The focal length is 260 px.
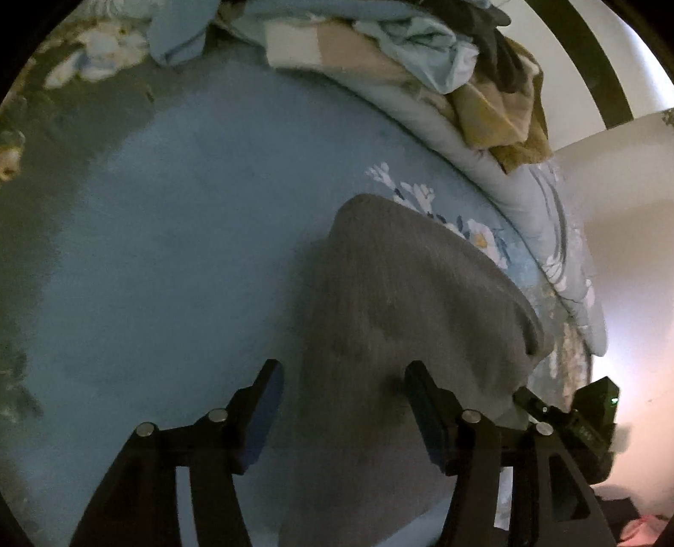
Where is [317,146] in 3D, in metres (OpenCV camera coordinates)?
(-0.017, -0.107, 0.202)

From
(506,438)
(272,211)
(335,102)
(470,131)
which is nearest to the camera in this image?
(506,438)

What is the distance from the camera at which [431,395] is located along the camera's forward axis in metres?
0.088

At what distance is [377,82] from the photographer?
21.8 centimetres

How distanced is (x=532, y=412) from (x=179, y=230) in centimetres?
33.7

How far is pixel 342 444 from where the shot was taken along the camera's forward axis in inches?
4.25

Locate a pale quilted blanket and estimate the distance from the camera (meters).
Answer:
(478,165), 0.291 meters

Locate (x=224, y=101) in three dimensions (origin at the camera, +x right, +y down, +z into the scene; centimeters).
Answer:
(-9.1, -14.3, 16.7)

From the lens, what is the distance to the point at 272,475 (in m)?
0.121

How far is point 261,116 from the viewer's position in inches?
7.14

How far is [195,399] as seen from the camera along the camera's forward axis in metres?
0.116

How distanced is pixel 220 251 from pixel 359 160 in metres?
0.148

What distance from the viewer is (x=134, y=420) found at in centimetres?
9.3

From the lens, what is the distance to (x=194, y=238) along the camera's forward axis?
138mm

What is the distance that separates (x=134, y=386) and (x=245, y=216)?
0.122 m

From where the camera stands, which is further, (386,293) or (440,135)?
(440,135)

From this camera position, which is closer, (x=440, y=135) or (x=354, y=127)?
(x=354, y=127)

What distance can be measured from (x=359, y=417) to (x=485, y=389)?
102 millimetres
